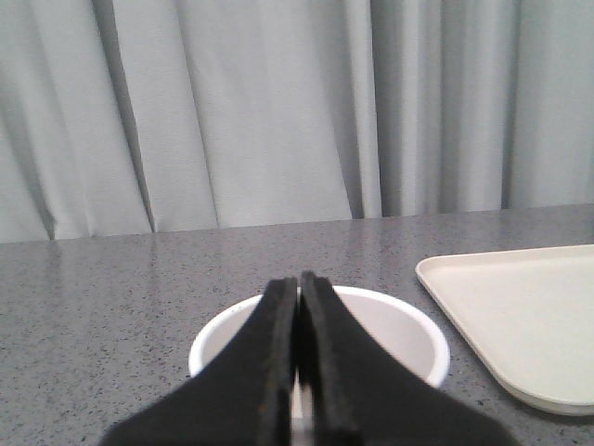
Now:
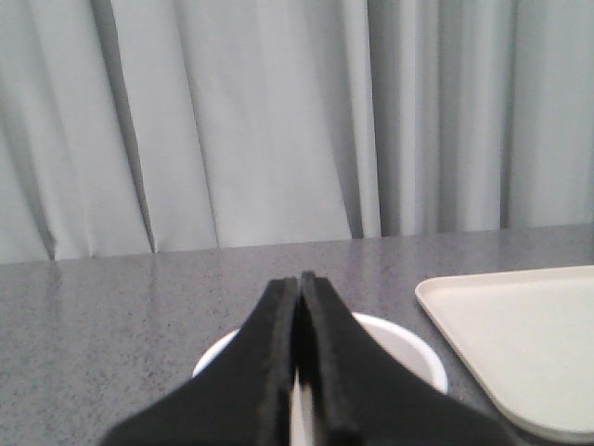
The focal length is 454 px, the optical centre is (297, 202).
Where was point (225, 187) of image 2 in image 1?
[225, 167]
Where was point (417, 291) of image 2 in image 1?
[417, 269]
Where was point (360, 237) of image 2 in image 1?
[361, 217]
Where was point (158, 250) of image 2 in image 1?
[158, 230]
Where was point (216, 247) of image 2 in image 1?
[217, 227]
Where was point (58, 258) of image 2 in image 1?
[57, 238]
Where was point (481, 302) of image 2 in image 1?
[481, 280]
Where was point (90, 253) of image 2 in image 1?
[90, 232]
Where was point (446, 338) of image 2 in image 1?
[447, 314]
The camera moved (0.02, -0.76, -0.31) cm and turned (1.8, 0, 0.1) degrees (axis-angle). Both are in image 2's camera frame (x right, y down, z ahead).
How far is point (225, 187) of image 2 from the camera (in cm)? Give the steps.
Same point in image 1: (225, 167)
Lens distortion: small
With the camera's turn undone = (225, 167) rotated by (-1.8, 0, -0.1) degrees = (225, 181)
Parallax in y = 181 − 187 = -6 px, too small to triangulate
Depth by eye ≈ 64.1 cm
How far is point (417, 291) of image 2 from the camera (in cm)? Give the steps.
Same point in image 1: (417, 269)
Lens distortion: small
With the camera's turn undone = (417, 269) rotated by (-1.8, 0, -0.1) degrees = (418, 283)
Parallax in y = 283 − 291 = -8 px, too small to triangulate
Depth by eye ≈ 42.3 cm
